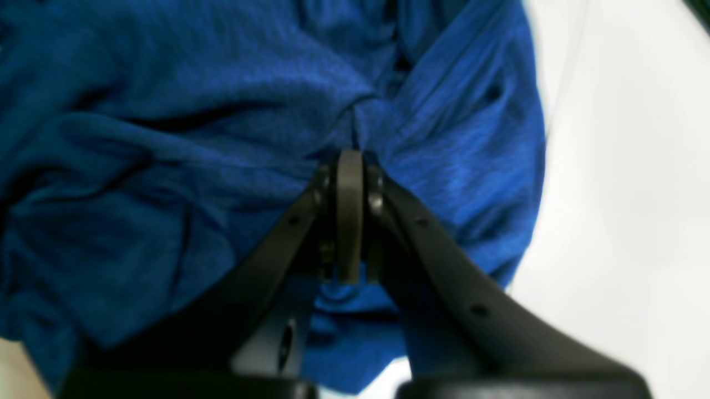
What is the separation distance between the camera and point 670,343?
19.3 cm

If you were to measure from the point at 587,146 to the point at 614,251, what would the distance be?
0.221ft

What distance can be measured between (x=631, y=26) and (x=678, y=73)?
0.04 meters

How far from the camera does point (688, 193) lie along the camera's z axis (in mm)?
189

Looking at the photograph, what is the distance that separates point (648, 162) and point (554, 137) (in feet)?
0.22

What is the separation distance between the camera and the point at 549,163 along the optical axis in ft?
0.58

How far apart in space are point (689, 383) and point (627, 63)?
0.21m

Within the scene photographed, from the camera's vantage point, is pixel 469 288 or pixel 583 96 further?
pixel 583 96

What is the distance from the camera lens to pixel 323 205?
0.09m

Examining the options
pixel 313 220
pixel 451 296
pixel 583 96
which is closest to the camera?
pixel 451 296

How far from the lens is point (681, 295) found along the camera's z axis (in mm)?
192

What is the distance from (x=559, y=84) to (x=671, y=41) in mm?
81

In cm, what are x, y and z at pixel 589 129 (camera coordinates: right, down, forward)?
(13.9, -4.2, 17.9)

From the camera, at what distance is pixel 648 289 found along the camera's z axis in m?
0.19

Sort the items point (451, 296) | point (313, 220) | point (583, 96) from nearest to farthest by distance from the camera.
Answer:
point (451, 296), point (313, 220), point (583, 96)

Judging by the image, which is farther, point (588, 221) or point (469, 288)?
point (588, 221)

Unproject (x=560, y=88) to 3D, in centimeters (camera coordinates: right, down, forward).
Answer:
(11.8, -6.5, 17.5)

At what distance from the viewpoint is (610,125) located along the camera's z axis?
18.0cm

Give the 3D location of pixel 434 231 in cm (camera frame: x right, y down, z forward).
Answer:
(2.0, 0.8, 7.8)

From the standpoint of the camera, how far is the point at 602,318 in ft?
0.61

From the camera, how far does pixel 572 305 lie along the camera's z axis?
183mm

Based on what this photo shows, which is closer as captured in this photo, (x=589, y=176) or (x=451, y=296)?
(x=451, y=296)
